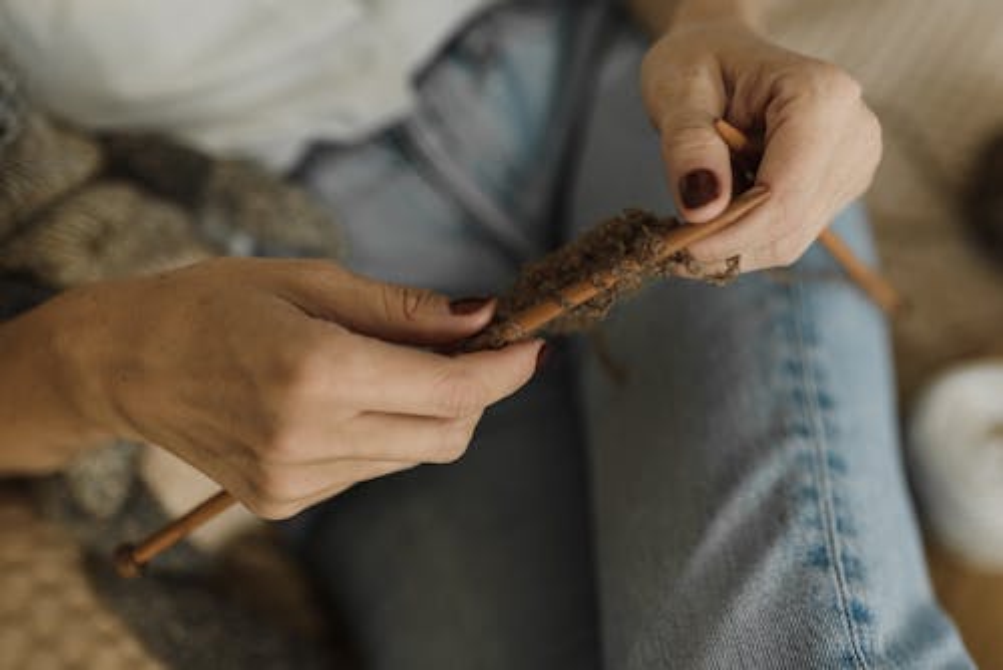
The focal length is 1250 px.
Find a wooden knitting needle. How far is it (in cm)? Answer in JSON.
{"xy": [488, 338], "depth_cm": 39.4}
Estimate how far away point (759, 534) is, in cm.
43.0
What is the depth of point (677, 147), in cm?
39.2
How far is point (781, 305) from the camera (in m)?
0.488
